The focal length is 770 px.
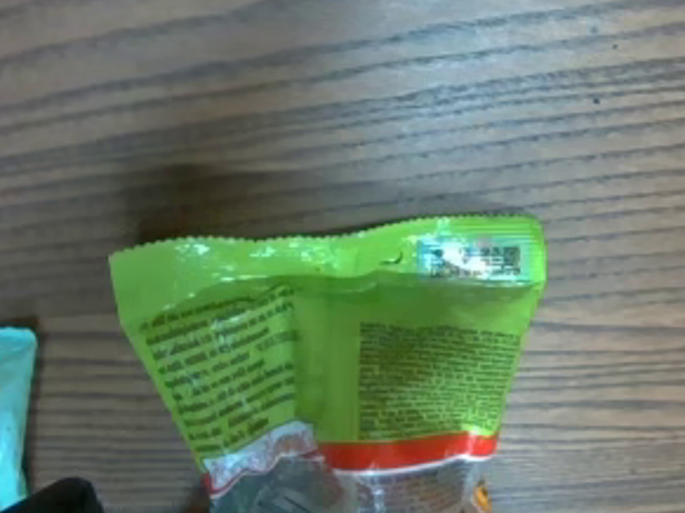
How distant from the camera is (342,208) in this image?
10.77 inches

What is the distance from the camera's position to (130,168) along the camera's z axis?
0.270 meters

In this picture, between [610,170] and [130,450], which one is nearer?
[610,170]

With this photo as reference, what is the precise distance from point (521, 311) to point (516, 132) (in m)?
0.064

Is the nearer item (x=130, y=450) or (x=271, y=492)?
(x=271, y=492)

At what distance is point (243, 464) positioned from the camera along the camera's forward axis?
0.261 meters

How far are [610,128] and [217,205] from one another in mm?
142

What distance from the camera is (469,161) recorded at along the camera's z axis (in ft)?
0.882

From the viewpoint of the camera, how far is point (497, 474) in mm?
294

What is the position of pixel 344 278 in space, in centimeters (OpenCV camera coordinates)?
(0.2, 0.7, 25.8)

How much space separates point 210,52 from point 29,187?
2.91 inches

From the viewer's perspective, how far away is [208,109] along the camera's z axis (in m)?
0.266

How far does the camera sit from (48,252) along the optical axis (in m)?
0.275

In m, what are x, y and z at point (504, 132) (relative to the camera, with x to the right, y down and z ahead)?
(0.058, -0.044, 0.267)

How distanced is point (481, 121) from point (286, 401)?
0.116m

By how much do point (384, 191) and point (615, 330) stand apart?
0.103 metres

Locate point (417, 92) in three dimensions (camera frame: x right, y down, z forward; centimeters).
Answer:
(2.7, -5.7, 26.4)

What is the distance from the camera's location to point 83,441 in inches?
11.39

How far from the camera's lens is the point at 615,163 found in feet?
0.882

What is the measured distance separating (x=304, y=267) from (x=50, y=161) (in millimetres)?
90

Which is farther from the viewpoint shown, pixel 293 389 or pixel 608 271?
pixel 608 271
